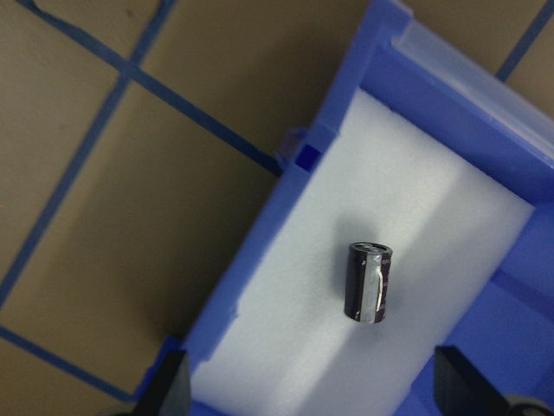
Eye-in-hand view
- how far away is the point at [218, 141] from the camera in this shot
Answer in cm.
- 29.8cm or so.
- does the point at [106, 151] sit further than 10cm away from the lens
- Yep
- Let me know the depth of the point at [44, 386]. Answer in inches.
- Somewhere near 13.1in.
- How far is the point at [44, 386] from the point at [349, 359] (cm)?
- About 25.8cm.
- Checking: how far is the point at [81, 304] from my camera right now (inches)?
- Roughly 12.6in.
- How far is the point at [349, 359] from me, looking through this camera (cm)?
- Maybe 34.1cm.
